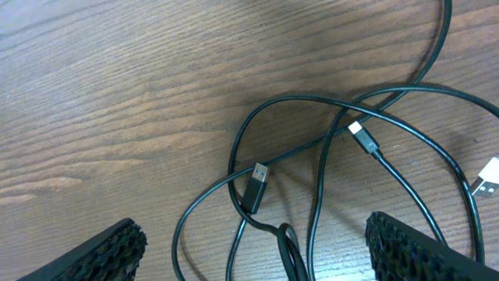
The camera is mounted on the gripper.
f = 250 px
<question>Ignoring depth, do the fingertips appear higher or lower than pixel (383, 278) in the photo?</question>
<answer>Higher.</answer>
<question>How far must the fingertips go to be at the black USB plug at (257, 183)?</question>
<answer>10.3 centimeters.</answer>
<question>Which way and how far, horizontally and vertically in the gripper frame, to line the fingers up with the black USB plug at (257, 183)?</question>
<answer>0.5 centimeters to the right, 4.4 centimeters down.</answer>
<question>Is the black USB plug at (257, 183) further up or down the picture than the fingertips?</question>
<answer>Up.</answer>
